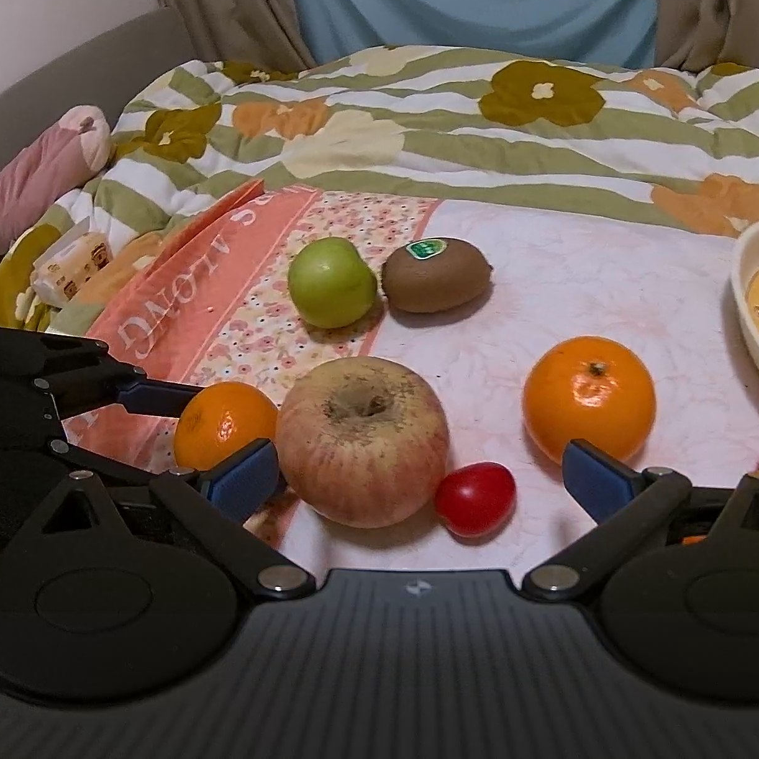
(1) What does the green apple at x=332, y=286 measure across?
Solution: Around 1.8 inches across.
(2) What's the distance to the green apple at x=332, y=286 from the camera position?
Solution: Somewhere near 10.0 inches.
